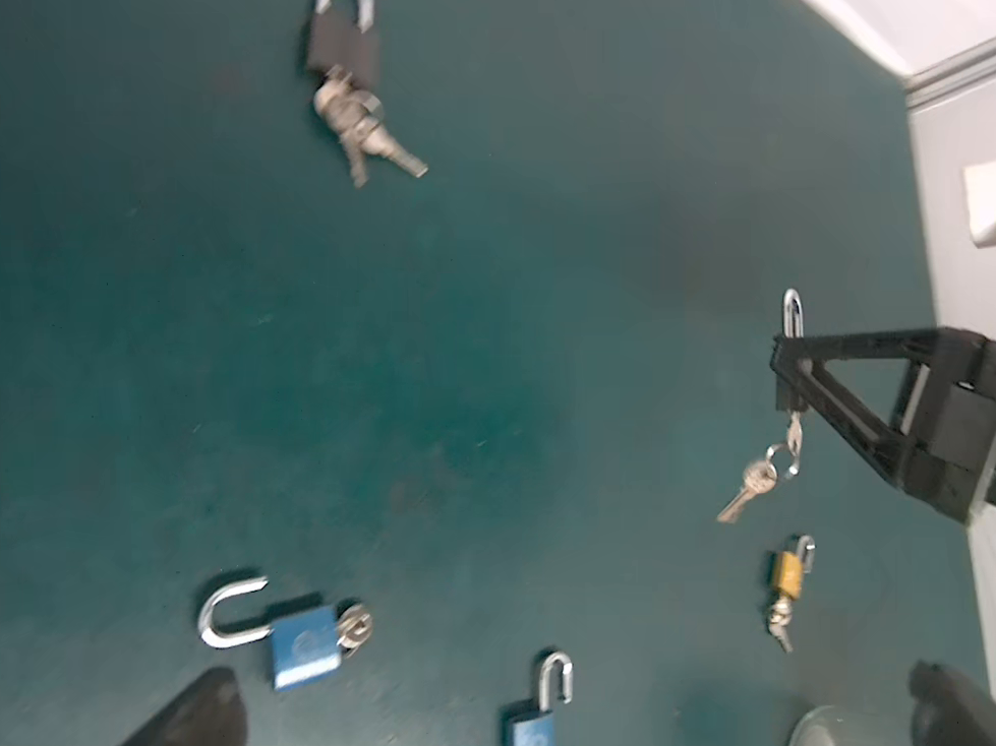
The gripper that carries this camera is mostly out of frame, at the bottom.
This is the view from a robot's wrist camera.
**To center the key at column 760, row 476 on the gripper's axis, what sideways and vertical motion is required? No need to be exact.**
The gripper should go 5 inches right and 8 inches down.

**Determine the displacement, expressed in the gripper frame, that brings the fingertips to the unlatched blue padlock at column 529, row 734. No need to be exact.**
1 inch left; 9 inches down; 6 inches forward.

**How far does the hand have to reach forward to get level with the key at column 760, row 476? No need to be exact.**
13 inches.

